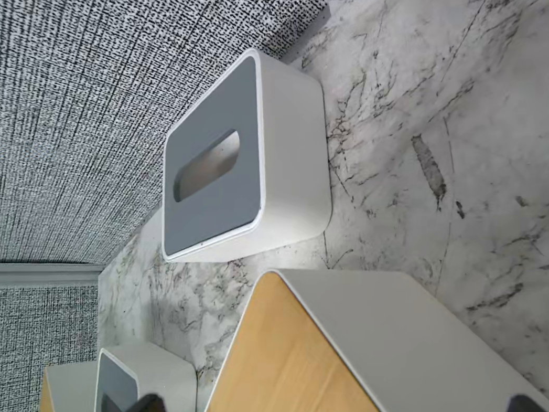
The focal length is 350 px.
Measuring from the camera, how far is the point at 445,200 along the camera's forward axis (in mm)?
182

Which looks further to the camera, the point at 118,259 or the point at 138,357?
the point at 118,259

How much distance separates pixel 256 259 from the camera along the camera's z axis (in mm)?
338

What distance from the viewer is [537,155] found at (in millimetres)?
146

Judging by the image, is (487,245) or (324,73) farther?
(324,73)

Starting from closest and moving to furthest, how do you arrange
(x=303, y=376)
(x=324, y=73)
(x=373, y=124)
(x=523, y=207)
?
(x=303, y=376)
(x=523, y=207)
(x=373, y=124)
(x=324, y=73)

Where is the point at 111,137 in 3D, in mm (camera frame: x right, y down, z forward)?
(-194, -77, 480)

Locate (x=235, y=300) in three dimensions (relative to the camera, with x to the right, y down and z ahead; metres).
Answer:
(-0.037, 0.090, 0.366)

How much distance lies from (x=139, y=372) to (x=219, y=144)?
0.258m

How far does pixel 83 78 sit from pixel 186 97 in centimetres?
9.6

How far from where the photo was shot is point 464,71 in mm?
181

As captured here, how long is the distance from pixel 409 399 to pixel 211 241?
0.646 feet

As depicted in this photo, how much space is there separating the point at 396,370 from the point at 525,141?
0.390ft

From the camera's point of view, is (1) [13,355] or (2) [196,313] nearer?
(2) [196,313]

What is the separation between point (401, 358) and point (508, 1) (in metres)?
0.173

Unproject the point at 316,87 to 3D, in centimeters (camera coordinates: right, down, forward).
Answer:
(3.5, -8.6, 27.9)

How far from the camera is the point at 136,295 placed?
2.092 ft

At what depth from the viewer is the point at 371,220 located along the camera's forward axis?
0.225 metres

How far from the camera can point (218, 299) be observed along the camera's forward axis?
396 millimetres

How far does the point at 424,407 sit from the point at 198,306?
36.2 centimetres

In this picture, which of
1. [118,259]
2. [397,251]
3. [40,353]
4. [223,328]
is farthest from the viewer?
[40,353]

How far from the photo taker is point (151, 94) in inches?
16.50

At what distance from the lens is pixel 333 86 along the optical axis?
27.2cm
